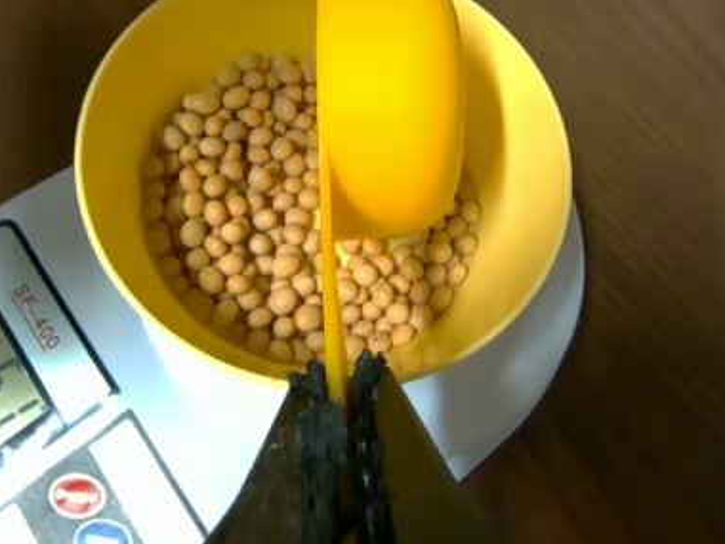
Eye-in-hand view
> Along the viewing direction, how far away is the yellow scoop? (in cm) Roughly is fine. Spell it out.
twelve centimetres
> Operator question: is the yellow scoop to the gripper's left in this view? Reply YES or NO.
NO
